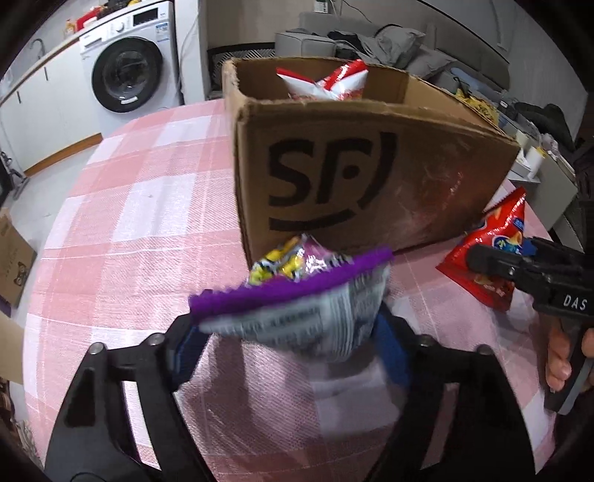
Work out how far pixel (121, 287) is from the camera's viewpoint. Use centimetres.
Somewhere near 14.8 centimetres.
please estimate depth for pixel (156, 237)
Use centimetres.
I'd say 18.2 centimetres.
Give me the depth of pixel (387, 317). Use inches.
Roughly 3.4 inches.
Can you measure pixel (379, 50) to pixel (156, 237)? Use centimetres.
Around 215.1 centimetres.
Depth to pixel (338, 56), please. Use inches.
That's 51.8 inches.
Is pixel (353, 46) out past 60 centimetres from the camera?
Yes
